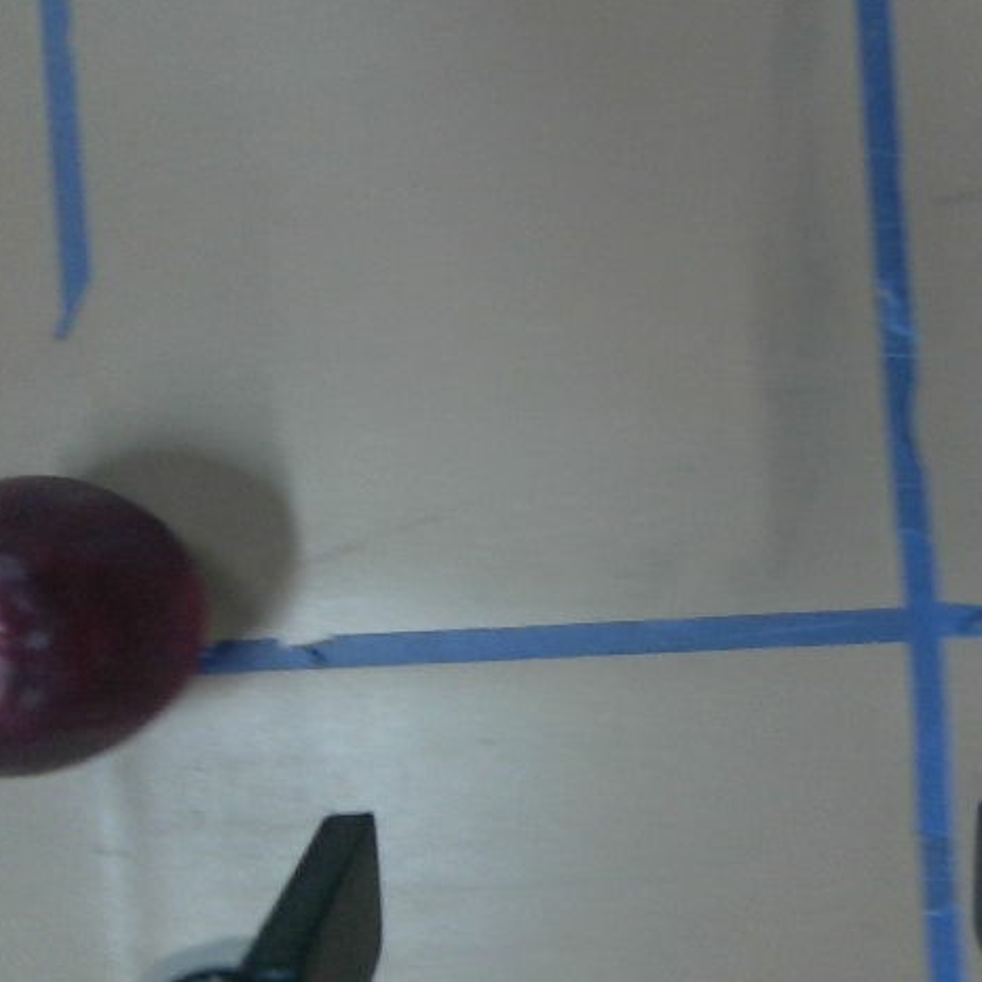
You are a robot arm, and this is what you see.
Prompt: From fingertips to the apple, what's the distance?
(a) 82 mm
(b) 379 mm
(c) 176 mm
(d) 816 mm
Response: c

